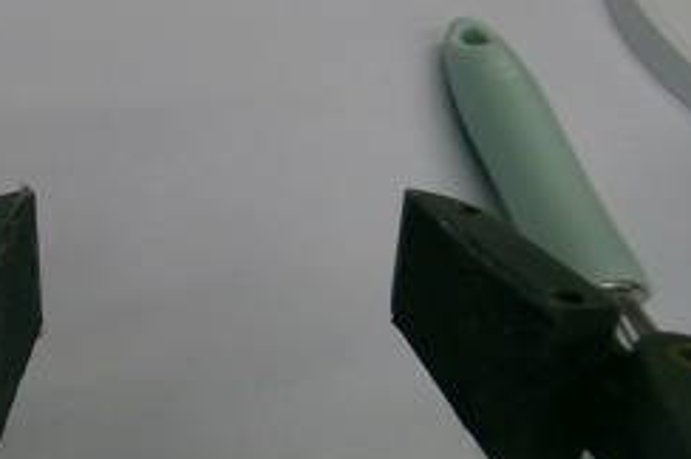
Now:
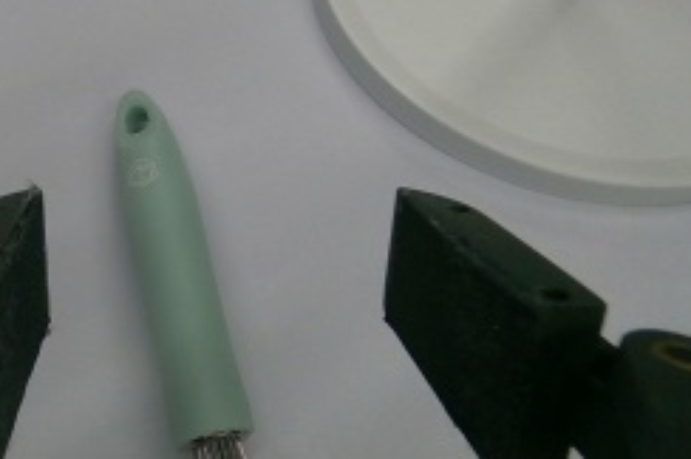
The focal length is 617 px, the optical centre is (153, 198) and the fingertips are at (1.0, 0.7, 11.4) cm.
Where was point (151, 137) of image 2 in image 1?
[494, 50]
